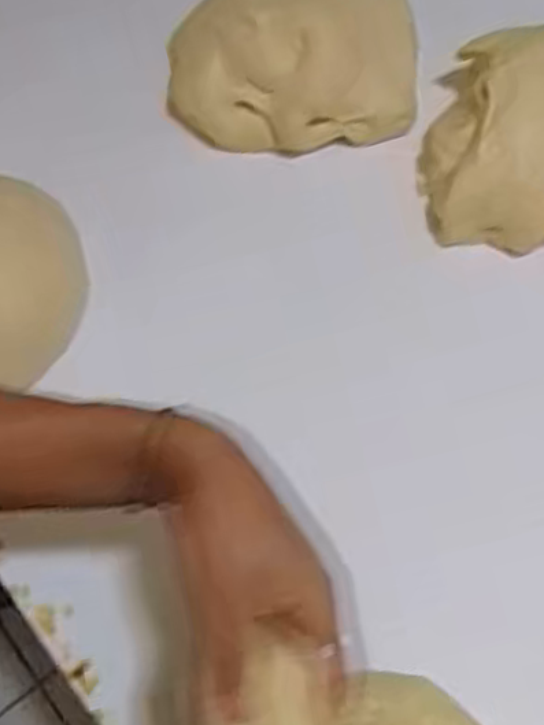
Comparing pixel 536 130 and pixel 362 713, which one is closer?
pixel 362 713

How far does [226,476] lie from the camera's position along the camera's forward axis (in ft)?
1.260

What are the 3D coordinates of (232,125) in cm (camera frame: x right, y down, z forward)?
(-2.9, -17.9, 69.9)

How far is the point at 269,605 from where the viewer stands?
1.231 ft

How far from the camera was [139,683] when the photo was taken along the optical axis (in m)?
0.528

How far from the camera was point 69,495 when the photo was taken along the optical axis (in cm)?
40.3

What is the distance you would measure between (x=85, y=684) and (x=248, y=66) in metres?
0.442

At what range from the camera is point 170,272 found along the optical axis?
1.177 metres

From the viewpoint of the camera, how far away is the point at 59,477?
39.9 cm

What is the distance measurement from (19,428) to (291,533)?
4.94 inches

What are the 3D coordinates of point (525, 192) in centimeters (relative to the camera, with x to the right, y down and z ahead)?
(17.8, -11.8, 63.5)

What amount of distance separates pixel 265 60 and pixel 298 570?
16.80 inches

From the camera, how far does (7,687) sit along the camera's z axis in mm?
1292

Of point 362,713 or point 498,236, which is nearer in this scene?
point 362,713

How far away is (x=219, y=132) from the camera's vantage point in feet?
2.310

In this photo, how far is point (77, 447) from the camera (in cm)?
39.6

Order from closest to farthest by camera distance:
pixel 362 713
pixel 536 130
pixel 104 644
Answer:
pixel 362 713
pixel 104 644
pixel 536 130

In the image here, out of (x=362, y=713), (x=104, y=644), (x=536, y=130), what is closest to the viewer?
(x=362, y=713)

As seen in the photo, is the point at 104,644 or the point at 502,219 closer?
the point at 104,644

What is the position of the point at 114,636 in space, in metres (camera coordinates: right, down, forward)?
(-0.093, 0.163, 0.542)

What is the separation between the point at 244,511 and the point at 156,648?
19.9 centimetres

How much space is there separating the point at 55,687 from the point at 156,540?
81.2 cm

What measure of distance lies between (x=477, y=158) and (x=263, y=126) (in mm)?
164
